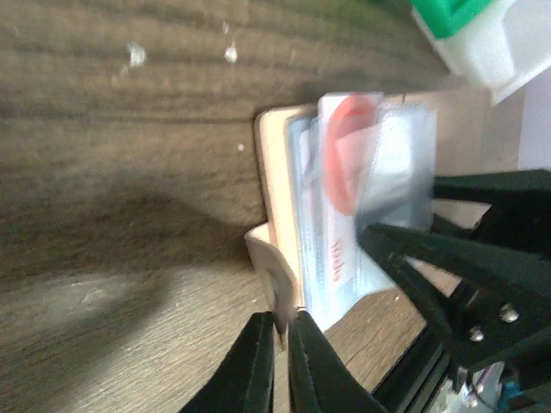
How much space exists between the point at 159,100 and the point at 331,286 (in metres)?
0.107

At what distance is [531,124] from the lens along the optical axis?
58.7 centimetres

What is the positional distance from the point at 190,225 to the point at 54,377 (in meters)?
0.051

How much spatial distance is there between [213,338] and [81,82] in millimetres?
88

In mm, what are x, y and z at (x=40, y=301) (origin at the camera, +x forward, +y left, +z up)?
(78, 56, -21)

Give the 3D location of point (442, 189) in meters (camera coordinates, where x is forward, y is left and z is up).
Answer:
(0.171, -0.083, 0.010)

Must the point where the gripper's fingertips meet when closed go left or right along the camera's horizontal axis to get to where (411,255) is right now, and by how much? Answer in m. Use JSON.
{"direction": "right", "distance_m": 0.056}

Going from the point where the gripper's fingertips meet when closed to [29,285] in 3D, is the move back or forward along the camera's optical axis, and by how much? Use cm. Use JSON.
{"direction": "back", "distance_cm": 1.9}

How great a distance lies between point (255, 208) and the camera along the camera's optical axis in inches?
4.97

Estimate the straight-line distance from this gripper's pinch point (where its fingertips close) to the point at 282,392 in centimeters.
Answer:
7.2

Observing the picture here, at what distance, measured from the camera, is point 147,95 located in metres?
0.091

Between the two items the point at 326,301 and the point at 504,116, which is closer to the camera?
the point at 326,301

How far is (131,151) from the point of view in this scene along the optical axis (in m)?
0.090

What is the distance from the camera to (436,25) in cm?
16.2

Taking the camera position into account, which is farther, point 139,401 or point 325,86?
point 325,86

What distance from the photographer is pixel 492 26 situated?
0.588ft

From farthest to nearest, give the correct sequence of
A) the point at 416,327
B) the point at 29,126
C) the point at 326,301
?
the point at 416,327 → the point at 326,301 → the point at 29,126

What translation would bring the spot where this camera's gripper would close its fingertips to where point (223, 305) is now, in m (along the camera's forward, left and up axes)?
(0.024, 0.020, 0.001)

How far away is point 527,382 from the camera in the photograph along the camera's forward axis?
14.0cm

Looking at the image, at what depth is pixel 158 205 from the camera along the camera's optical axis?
3.83 inches

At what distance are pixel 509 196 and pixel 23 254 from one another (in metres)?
0.188

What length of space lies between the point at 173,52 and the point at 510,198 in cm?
16.0

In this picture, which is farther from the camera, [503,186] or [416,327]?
[416,327]

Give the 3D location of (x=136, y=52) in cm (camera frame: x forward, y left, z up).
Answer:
(8.8, 3.8, 4.1)

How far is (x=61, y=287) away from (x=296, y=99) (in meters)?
0.104

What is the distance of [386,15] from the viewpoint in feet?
0.605

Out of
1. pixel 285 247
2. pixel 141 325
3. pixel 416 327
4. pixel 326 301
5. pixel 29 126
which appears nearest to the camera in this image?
pixel 29 126
